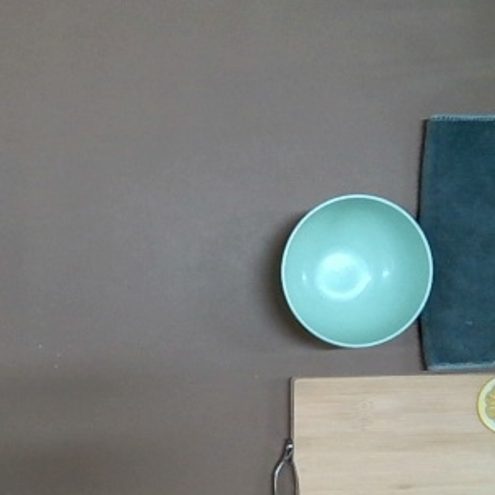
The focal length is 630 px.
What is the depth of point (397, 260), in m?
0.576
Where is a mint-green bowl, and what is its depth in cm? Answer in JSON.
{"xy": [358, 262], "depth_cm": 59.0}
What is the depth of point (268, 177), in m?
0.598
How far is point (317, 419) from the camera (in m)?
0.599
